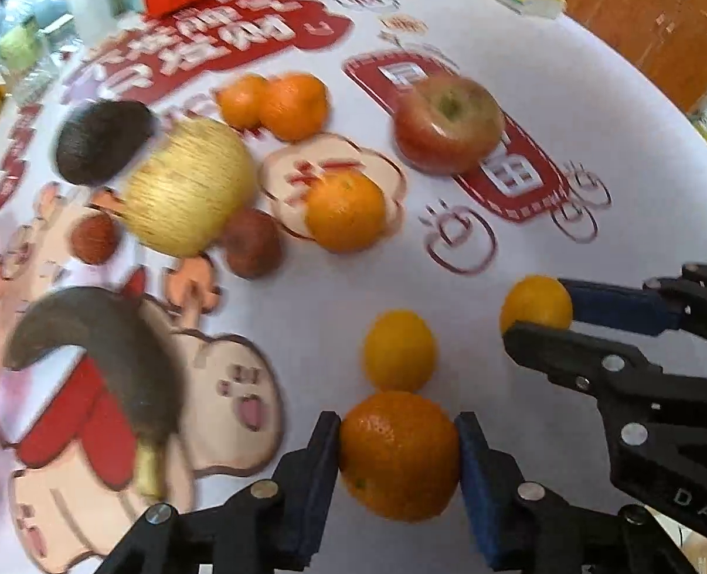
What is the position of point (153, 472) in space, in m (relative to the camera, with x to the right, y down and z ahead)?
(-0.090, 0.076, 0.124)

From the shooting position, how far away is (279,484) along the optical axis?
7.8 centimetres

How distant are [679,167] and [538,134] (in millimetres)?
222

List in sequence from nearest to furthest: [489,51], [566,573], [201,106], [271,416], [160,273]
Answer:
1. [566,573]
2. [271,416]
3. [160,273]
4. [201,106]
5. [489,51]

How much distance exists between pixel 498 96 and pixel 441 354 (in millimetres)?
237

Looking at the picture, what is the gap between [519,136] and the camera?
24.1 cm

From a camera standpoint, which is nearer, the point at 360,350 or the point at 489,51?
the point at 360,350

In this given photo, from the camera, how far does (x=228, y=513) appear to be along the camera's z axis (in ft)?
0.212

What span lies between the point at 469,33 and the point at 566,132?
0.594ft

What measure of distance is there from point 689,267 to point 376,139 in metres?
0.195

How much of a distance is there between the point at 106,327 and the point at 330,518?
13.1 centimetres

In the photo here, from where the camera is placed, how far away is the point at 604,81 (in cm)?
32.5

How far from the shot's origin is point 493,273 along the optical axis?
18.6 cm

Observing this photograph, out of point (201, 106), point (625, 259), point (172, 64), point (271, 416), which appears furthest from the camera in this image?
point (172, 64)

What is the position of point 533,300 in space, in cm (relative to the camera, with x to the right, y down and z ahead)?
(6.8, 0.4, 12.5)

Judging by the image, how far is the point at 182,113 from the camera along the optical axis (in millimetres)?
236

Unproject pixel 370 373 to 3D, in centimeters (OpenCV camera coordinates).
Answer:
(0.7, 3.4, 14.1)

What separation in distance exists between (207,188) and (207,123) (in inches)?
1.36

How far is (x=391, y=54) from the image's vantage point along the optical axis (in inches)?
11.08

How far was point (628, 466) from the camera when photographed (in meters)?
0.056

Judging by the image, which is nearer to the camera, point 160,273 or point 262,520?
point 262,520

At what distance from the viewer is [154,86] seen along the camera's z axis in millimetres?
257

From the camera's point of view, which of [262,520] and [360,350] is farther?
[360,350]
